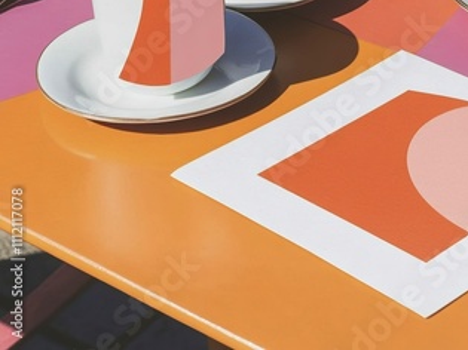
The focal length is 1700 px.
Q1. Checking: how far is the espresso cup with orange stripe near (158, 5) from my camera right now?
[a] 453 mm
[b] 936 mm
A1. b

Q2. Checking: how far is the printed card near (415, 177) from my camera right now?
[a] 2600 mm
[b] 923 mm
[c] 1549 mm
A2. b

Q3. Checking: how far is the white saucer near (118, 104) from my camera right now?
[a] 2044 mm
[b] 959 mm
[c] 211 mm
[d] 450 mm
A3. b

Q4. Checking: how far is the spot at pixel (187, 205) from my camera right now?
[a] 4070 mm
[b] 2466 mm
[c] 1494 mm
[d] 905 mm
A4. d

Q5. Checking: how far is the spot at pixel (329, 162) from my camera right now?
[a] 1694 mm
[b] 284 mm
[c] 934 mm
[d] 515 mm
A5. c

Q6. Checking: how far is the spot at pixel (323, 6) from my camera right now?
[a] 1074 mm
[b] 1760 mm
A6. a

